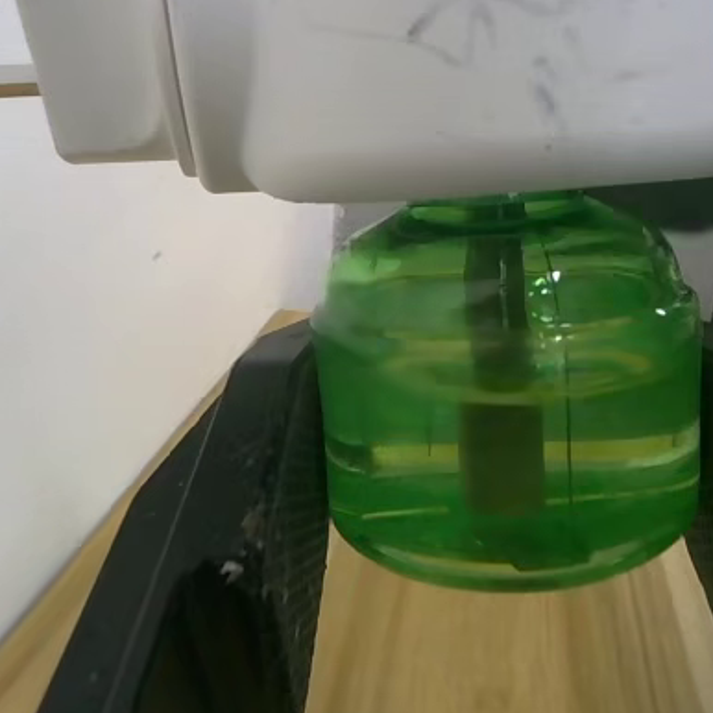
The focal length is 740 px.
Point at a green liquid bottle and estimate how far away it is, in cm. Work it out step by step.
Position in the image: (505, 392)
Edge pixels: (321, 405), (699, 382)
Size in pixels = sqrt((699 - 321)**2 + (405 - 382)**2) = 379 px
True size ~ 3.8 cm
Depth = focal length * true size / size in pixels = 740 * 3.8 / 379 = 7.4 cm
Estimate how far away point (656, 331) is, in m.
0.071
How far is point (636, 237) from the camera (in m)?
0.075
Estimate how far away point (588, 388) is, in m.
0.069
